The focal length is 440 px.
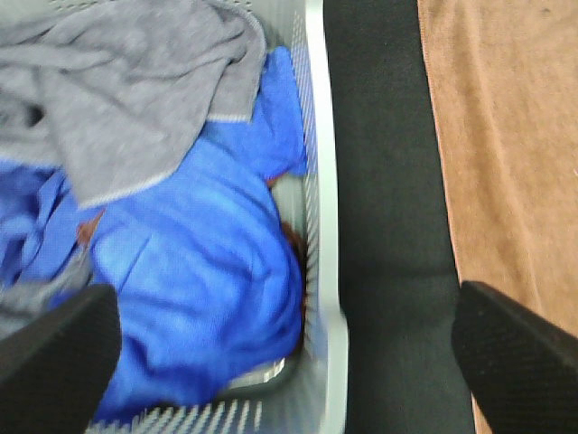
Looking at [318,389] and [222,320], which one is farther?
[222,320]

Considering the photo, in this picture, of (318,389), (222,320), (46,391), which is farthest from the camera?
(222,320)

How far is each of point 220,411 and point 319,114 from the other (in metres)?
0.22

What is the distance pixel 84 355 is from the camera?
0.328 feet

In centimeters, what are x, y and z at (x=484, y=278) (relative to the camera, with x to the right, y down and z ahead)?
(17.7, 7.3, 40.4)

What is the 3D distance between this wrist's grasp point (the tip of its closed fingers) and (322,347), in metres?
0.11

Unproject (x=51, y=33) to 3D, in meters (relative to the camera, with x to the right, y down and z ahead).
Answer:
(-0.190, -0.131, 0.362)

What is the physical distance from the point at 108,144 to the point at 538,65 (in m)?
0.41

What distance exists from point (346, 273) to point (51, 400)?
1.098 ft

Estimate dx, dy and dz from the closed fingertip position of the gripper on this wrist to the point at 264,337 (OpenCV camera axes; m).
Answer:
(-0.018, 0.075, 0.218)

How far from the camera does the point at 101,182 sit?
0.35 metres

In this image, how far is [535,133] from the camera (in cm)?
43.1

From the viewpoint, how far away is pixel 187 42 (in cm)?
37.5

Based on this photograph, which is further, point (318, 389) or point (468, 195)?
point (468, 195)

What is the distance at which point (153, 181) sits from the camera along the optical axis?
1.171 ft

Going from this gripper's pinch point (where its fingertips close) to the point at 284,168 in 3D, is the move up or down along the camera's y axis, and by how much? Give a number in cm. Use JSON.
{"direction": "up", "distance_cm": 5.6}

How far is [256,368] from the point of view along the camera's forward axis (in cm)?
34.5

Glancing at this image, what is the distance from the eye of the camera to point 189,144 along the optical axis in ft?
1.20

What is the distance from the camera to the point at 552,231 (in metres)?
0.41

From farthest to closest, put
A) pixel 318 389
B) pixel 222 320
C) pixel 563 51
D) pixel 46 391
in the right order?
pixel 563 51, pixel 222 320, pixel 318 389, pixel 46 391

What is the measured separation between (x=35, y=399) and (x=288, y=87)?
12.84 inches

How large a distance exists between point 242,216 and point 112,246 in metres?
0.10

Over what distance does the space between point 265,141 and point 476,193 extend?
0.20 m

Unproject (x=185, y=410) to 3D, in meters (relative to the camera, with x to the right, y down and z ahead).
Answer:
(-0.072, 0.150, 0.317)

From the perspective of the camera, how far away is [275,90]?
0.38 metres

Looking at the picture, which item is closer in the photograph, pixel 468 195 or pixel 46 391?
pixel 46 391

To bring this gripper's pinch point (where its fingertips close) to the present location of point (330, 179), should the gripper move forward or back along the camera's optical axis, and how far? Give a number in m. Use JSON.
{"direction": "forward", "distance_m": 0.133}
